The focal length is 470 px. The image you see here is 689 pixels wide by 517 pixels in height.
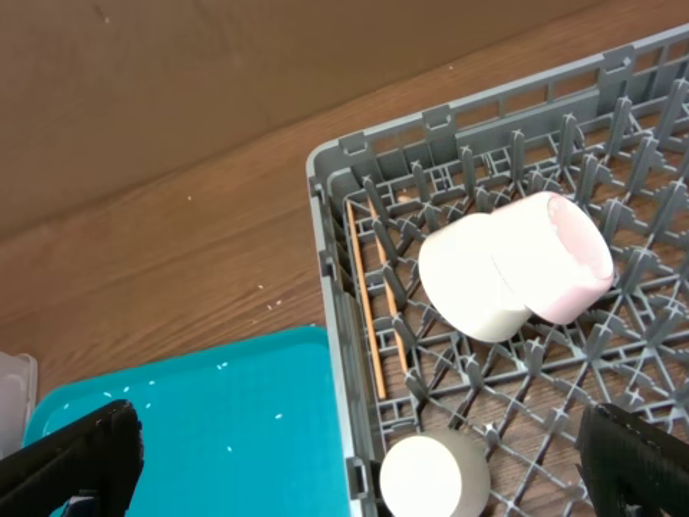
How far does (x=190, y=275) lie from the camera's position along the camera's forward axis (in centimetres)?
63.1

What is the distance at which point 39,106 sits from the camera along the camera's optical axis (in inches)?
23.84

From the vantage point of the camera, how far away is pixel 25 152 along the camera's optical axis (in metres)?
0.661

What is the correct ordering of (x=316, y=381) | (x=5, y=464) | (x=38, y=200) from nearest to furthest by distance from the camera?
(x=5, y=464) → (x=316, y=381) → (x=38, y=200)

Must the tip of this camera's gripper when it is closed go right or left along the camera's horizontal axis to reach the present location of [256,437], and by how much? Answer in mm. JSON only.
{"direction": "left", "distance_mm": 96}

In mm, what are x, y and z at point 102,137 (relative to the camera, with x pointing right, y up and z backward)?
(-339, 170, -661)

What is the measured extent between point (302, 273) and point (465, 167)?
0.230m

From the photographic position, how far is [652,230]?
0.445m

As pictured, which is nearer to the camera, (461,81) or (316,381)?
(316,381)

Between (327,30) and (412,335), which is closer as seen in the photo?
(412,335)

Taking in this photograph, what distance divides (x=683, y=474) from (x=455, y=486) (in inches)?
10.93

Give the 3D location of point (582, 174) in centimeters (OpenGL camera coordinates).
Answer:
(24.5, 8.7, -47.0)

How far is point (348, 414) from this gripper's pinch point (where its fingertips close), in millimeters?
293

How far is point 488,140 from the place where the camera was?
523 millimetres

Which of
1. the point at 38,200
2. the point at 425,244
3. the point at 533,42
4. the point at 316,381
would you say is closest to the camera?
the point at 425,244

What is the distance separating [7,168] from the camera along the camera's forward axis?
0.677 metres

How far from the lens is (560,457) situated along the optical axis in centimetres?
39.7

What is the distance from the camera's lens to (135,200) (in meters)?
0.735

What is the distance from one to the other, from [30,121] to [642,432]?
2.447ft

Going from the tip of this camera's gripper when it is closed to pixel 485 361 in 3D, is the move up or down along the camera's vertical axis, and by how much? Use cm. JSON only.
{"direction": "down", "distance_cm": 6.5}

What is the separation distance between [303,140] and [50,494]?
0.645 metres

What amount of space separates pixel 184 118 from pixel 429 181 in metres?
0.359

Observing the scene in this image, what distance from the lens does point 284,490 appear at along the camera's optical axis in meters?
0.459

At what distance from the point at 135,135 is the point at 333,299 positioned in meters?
0.431

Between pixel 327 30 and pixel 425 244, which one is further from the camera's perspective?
pixel 327 30

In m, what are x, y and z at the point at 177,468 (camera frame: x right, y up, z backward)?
(-0.180, -0.226, -0.505)

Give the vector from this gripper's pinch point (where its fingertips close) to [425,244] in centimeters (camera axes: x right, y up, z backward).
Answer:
(7.1, 4.7, -32.7)
